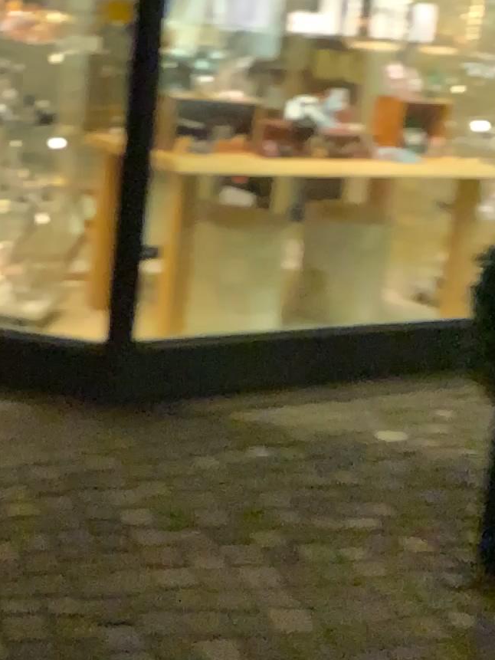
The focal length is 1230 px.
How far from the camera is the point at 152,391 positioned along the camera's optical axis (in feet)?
13.4

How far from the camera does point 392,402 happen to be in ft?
14.2

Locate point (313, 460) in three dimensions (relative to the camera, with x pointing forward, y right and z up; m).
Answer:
(3.73, 0.19, -0.38)

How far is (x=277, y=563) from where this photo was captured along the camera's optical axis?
3086 millimetres

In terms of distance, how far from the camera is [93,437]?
3683 millimetres

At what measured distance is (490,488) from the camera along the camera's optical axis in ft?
10.5

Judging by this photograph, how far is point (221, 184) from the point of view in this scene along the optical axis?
4795 mm

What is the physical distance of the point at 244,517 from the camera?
330 centimetres

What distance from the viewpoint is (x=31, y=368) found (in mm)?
4039

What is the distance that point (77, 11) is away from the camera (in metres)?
4.75
